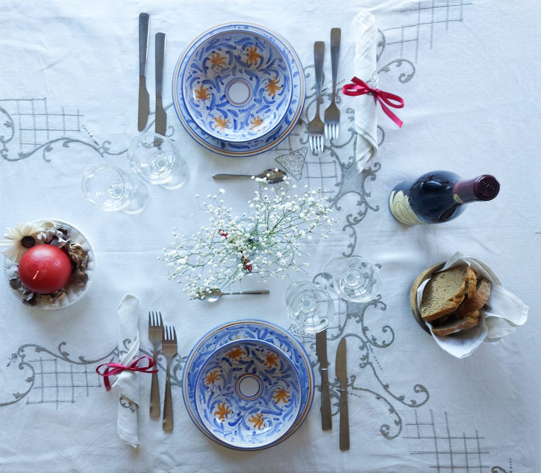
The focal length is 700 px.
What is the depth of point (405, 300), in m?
1.297
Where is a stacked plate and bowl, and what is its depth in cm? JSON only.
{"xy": [238, 89], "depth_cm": 130.3}
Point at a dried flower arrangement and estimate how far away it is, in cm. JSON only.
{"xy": [248, 238], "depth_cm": 119.1}
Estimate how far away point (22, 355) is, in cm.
128.4
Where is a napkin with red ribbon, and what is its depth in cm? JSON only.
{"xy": [367, 90], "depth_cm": 124.7}
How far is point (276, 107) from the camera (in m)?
1.287
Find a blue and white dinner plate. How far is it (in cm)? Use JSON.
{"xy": [267, 138], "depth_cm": 126.8}
